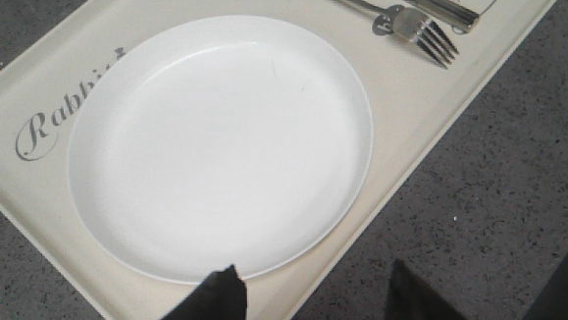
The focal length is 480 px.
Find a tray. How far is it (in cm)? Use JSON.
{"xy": [417, 97], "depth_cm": 31.2}
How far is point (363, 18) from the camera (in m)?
0.343
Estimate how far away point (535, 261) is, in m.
0.263
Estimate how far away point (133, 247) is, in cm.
27.9
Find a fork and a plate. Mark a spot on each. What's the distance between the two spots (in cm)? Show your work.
Fork: pixel (413, 26), depth ≈ 32.6 cm
Plate: pixel (219, 151), depth ≈ 30.5 cm
Difference in the image plane ≈ 15.4 cm
Depth difference = 32.6 - 30.5 = 2.1 cm
Straight-line distance = sqrt(difference in the image plane^2 + depth difference^2) = sqrt(15.4^2 + 2.1^2) = 15.5 cm
